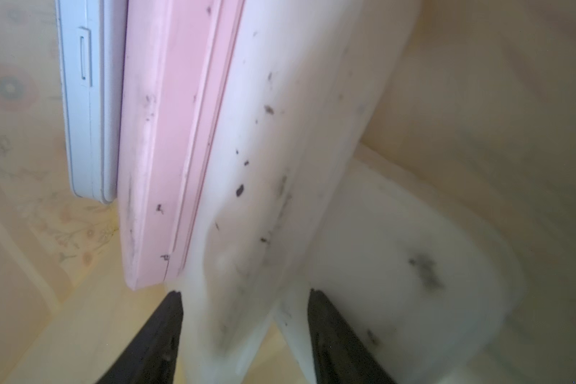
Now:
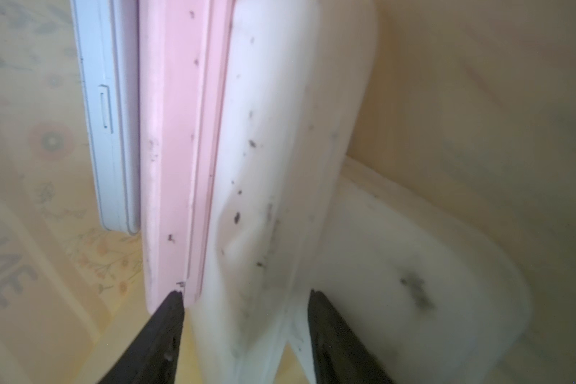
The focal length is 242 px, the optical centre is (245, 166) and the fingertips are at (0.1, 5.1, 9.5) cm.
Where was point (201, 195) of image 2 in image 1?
[197, 164]
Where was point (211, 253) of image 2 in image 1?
[199, 227]
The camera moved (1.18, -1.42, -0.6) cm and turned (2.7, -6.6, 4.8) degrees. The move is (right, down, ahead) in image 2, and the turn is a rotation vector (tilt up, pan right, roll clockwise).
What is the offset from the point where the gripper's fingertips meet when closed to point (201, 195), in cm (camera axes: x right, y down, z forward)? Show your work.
Match in image 1: (197, 164)
Lens distortion: small, but non-square pixels can throw off triangulation
Depth ≈ 11.4 cm
Right of the camera = (x − centre x) × depth / focal length = (201 − 245) × 11.4 / 242 = -2.1 cm
Down from the camera = (y − centre y) × depth / focal length = (195 − 166) × 11.4 / 242 = 1.4 cm
Offset = (right, down, depth) − fingertips = (-2.1, 1.4, 11.4) − (0.1, 5.1, 9.5) = (-2.2, -3.7, 1.9) cm
Between the fingers? no
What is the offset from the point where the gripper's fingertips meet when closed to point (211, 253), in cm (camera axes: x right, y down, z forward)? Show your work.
Match in image 1: (199, 227)
Lens distortion: small
Corrected for the turn = (199, 227) rotated by (-2.7, 6.6, -4.8) degrees = (233, 241)
Disparity in x = 233 − 211 = 22 px
Pixels from centre = 233 − 245 = -12 px
Depth = (focal length × move right − pixels from centre × move ahead) / disparity = (242 × 1.18 − (-12) × (-0.6)) / 22 = (285.56 − 7.2) / 22 = 278.36 / 22 = 12.7 cm
Right of the camera ≈ -1.8 cm
Down from the camera ≈ 4.3 cm
Offset = (right, down, depth) − fingertips = (-1.8, 4.3, 12.7) − (0.1, 5.1, 9.5) = (-1.9, -0.8, 3.2) cm
Between the fingers? no
